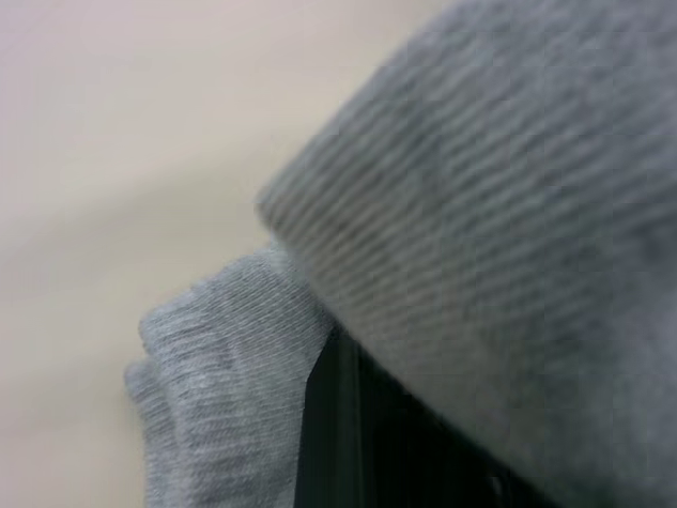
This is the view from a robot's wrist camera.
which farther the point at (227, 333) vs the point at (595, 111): The point at (227, 333).
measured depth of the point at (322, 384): 6.6 cm.
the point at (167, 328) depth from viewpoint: 8.0 cm.
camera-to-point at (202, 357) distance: 7.8 cm.
